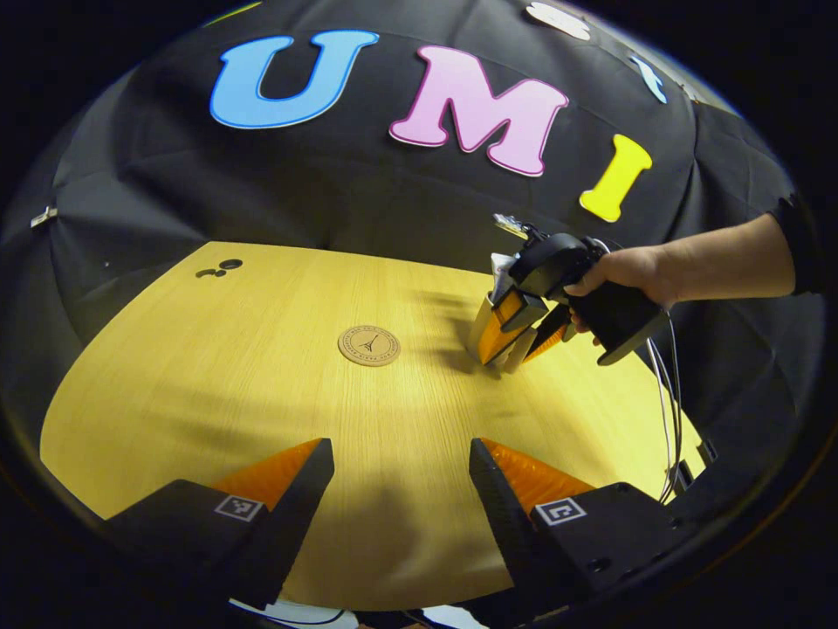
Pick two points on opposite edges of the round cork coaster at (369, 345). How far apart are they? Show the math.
Physical size ≈ 8.9 cm
Edge pixels: (338, 345), (400, 345)
Size in pixels = 400 - 338 = 62 px
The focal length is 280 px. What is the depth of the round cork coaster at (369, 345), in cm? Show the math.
Depth = focal length × physical size / size in pixels = 280 × 8.9 / 62 = 40.2 cm
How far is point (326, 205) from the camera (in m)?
0.525
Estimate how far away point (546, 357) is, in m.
0.454
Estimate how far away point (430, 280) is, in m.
0.596
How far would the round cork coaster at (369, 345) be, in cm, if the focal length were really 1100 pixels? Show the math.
Depth = focal length × physical size / size in pixels = 1100 × 8.9 / 62 = 157.9 cm
